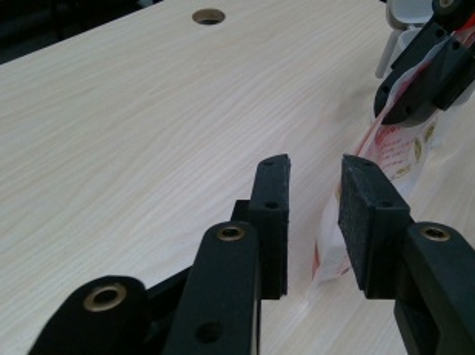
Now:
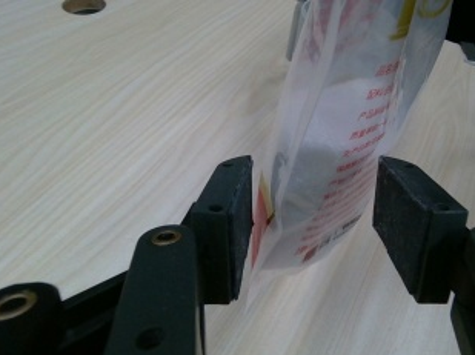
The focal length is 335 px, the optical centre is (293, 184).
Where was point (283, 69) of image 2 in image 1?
[370, 84]
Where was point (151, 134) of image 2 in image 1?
[257, 129]
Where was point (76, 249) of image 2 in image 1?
[199, 211]
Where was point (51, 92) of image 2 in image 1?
[184, 88]
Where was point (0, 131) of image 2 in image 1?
[149, 115]
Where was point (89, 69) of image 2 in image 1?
[212, 71]
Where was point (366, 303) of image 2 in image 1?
hidden
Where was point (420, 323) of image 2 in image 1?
hidden
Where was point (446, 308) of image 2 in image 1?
out of view
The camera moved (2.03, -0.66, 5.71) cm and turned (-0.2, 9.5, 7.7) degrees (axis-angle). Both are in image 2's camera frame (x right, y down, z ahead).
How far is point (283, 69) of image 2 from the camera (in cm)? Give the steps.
Match in image 1: (370, 84)
Lens distortion: small
Corrected for the turn = (370, 84) rotated by (0.2, -9.5, -7.7) degrees = (300, 79)
Disparity in x = 300 - 283 = 17 px
Pixels from centre = 300 - 293 = 7 px
Depth = (focal length * move right - pixels from centre * move ahead) / disparity = (335 * 2.03 - 7 * 5.71) / 17 = (680.05 - 39.97) / 17 = 640.08 / 17 = 37.7 cm
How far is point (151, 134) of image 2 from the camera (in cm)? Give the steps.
Match in image 1: (257, 129)
Lens distortion: small
Corrected for the turn = (257, 129) rotated by (0.2, -9.5, -7.7) degrees = (192, 135)
Disparity in x = 192 - 151 = 41 px
Pixels from centre = 192 - 293 = -101 px
Depth = (focal length * move right - pixels from centre * move ahead) / disparity = (335 * 2.03 - (-101) * 5.71) / 41 = (680.05 - (-576.71)) / 41 = 1256.76 / 41 = 30.7 cm
